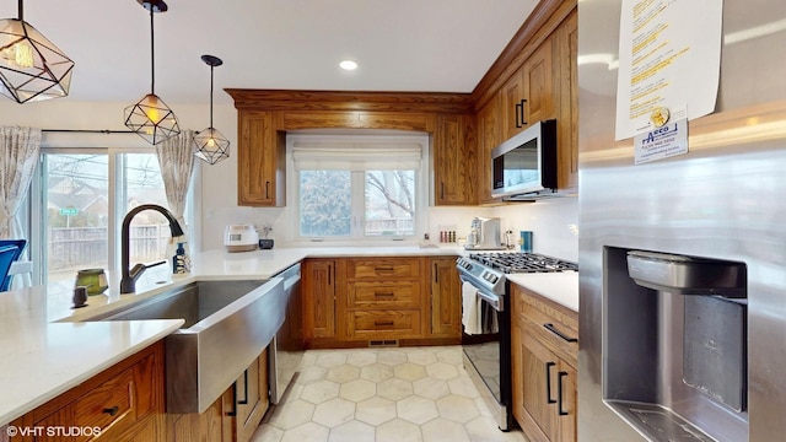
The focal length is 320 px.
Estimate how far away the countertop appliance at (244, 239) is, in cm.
301.4
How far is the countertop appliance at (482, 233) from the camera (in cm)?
288.5
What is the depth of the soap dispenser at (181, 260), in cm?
173.0
